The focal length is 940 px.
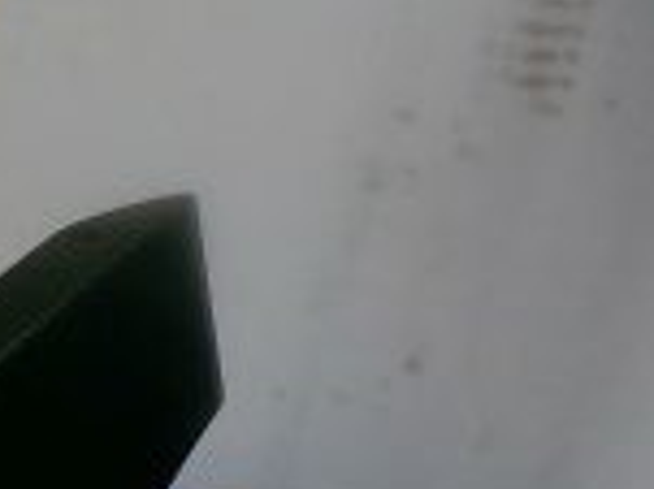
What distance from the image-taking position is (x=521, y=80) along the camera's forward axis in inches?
14.85

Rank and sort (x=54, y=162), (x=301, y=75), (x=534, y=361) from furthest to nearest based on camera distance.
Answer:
(x=54, y=162), (x=301, y=75), (x=534, y=361)

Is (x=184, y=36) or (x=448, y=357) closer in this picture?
(x=448, y=357)

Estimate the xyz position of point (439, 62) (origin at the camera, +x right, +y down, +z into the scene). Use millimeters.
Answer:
(47, -76, 391)

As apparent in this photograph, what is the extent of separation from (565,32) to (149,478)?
0.322 meters

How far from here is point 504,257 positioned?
14.65 inches

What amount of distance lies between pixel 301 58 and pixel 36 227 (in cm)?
14.0

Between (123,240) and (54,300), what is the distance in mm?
11

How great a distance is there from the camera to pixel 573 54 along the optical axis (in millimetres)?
370

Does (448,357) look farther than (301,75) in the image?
No

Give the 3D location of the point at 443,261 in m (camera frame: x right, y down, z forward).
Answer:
(0.048, 0.007, 0.382)

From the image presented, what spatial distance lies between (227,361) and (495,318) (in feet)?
0.378

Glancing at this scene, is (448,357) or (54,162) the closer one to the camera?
(448,357)

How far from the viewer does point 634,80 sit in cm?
36.0

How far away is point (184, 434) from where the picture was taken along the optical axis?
3.79 inches

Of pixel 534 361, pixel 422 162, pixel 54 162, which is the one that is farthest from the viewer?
pixel 54 162

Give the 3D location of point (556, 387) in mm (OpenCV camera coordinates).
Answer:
(89, 56, 359)

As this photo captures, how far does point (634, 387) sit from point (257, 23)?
0.736 ft

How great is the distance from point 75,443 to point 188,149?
0.357 meters

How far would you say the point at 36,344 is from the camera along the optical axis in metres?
0.076

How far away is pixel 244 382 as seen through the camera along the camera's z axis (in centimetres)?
40.8

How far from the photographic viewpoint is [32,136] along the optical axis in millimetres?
461

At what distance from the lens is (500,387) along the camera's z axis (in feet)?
1.206
